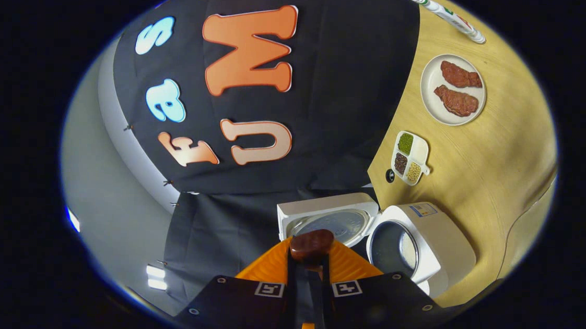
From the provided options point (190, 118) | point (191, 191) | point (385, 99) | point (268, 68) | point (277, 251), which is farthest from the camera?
point (191, 191)

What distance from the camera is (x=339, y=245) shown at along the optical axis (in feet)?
0.374

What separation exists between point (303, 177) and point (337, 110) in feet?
1.716

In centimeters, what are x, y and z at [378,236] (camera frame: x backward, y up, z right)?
(-34.9, -21.0, 21.5)

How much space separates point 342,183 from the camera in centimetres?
106.5

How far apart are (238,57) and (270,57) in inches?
4.19

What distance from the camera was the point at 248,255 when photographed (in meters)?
0.758

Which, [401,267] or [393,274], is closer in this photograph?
[393,274]

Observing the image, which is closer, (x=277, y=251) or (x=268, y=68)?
(x=277, y=251)

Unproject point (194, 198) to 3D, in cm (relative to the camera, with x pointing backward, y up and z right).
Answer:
(-114.3, -30.9, -79.5)

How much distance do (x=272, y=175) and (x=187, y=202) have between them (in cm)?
79.4

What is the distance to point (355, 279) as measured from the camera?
7.0cm

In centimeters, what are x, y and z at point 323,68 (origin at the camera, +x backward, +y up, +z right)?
(-46.6, 36.4, 9.3)

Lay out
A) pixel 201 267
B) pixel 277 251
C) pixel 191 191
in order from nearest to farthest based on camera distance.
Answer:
pixel 277 251, pixel 201 267, pixel 191 191

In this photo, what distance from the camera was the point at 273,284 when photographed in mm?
66

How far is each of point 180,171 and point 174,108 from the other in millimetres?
569

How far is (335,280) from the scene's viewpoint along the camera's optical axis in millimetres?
71

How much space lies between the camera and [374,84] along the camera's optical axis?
1.658ft

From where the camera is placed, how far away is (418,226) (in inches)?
8.44

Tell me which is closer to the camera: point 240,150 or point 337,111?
point 337,111

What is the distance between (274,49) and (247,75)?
136mm

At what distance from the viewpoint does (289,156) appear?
0.856 m

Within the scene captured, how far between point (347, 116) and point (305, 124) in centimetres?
17.9
